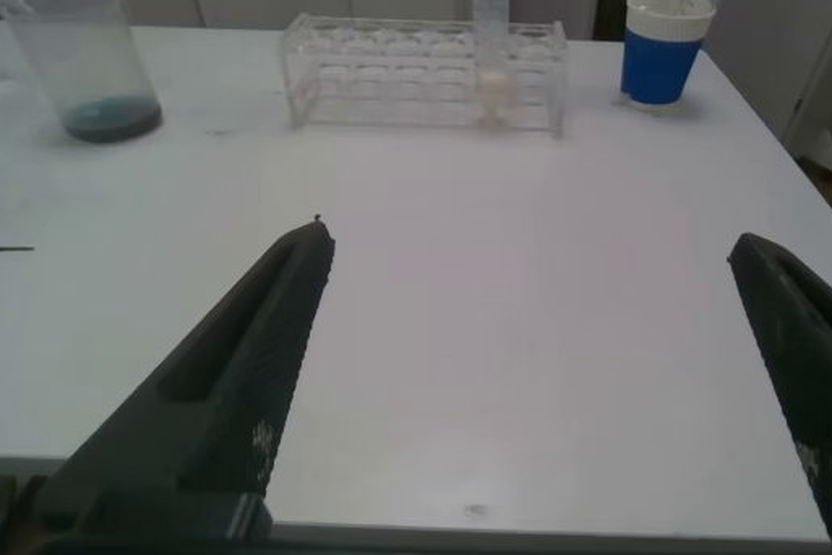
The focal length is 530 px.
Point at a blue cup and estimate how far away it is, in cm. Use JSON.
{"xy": [670, 20], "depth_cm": 44.4}
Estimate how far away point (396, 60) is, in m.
0.436
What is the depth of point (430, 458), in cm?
23.6
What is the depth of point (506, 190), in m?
0.399
